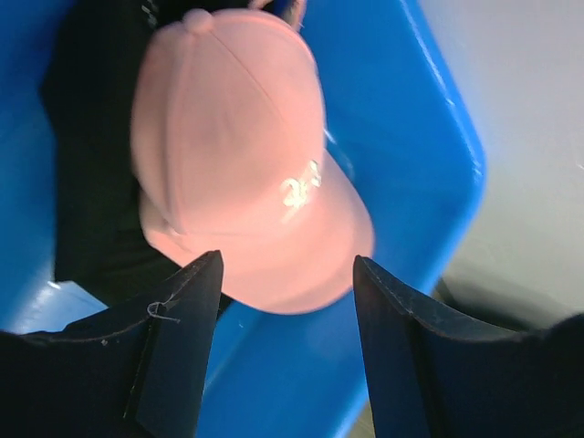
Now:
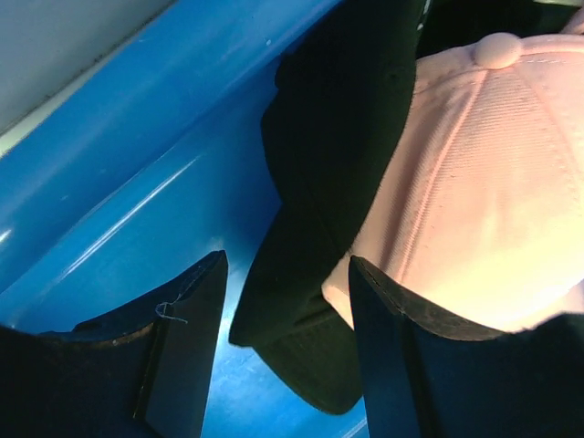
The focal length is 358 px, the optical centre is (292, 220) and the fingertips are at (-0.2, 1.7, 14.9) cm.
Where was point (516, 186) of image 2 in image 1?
[232, 108]
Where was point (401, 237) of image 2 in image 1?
[171, 169]
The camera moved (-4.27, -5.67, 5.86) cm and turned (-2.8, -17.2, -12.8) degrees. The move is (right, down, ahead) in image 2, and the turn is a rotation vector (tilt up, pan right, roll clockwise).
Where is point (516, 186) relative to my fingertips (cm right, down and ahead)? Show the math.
Same point in image 1: (232, 108)
Lens distortion: small
With the camera's turn undone = (232, 108) rotated by (2.8, 17.2, 12.8) degrees = (368, 89)
Disparity in x = 368 - 516 = -148 px
Pixels from centre = 368 - 292 = 76 px
Depth = (focal length * move right - pixels from centre * move ahead) / disparity = (358 * (-4.27) - 76 * 5.86) / (-148) = (-1528.66 - 445.36) / (-148) = -1974.02 / (-148) = 13.3 cm
Right of the camera = (x - centre x) * depth / focal length = (516 - 292) * 13.3 / 358 = 8.3 cm
Down from the camera = (y - centre y) * depth / focal length = (186 - 220) * 13.3 / 358 = -1.3 cm
Offset = (right, down, depth) - fingertips = (8.3, -1.3, 13.3) - (-0.2, 1.7, 14.9) = (8.5, -3.0, -1.6) cm
If I closed now, would that point be between the fingertips? no
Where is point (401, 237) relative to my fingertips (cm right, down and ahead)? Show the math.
Same point in image 1: (171, 169)
Lens distortion: small
With the camera's turn undone = (171, 169) rotated by (2.8, 17.2, 12.8) degrees = (297, 141)
Disparity in x = 297 - 401 = -104 px
Pixels from centre = 297 - 292 = 5 px
Depth = (focal length * move right - pixels from centre * move ahead) / disparity = (358 * (-4.27) - 5 * 5.86) / (-104) = (-1528.66 - 29.3) / (-104) = -1557.96 / (-104) = 15.0 cm
Right of the camera = (x - centre x) * depth / focal length = (401 - 292) * 15.0 / 358 = 4.6 cm
Down from the camera = (y - centre y) * depth / focal length = (237 - 220) * 15.0 / 358 = 0.7 cm
Offset = (right, down, depth) - fingertips = (4.6, 0.7, 15.0) - (-0.2, 1.7, 14.9) = (4.8, -1.0, 0.1) cm
If I closed now, would that point be between the fingertips? maybe
